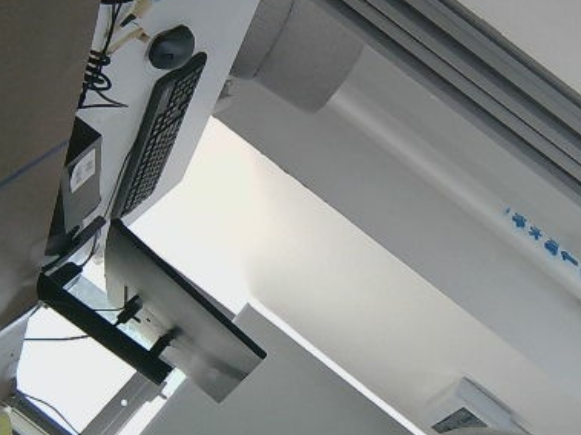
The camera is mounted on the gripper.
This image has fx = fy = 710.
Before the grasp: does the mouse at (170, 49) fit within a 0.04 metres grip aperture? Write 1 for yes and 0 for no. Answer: 0
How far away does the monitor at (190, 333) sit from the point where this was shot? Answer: ~1.2 metres
